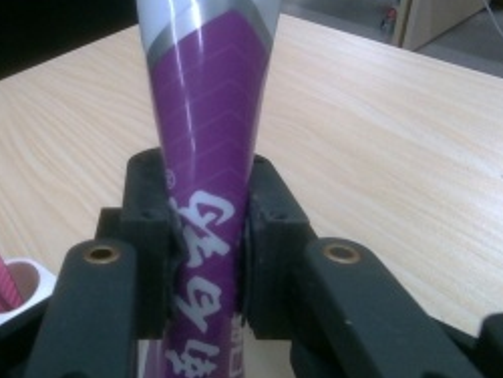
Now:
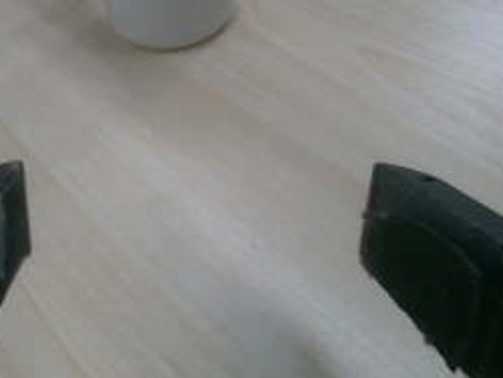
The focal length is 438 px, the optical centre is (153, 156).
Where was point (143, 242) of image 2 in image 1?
out of view
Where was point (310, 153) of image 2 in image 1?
out of view
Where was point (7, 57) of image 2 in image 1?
out of view
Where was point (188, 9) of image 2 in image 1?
out of view
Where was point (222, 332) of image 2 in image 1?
out of view
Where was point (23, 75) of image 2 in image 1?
out of view
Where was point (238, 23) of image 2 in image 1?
out of view
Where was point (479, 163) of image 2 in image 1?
out of view
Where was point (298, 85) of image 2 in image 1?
out of view
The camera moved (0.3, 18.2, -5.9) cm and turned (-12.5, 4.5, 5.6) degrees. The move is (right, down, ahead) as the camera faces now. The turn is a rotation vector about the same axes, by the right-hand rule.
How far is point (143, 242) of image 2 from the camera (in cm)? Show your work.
In image 1: out of view, so can't triangulate
Depth ≈ 16.1 cm
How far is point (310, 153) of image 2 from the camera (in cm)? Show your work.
In image 1: out of view, so can't triangulate
Depth ≈ 17.3 cm
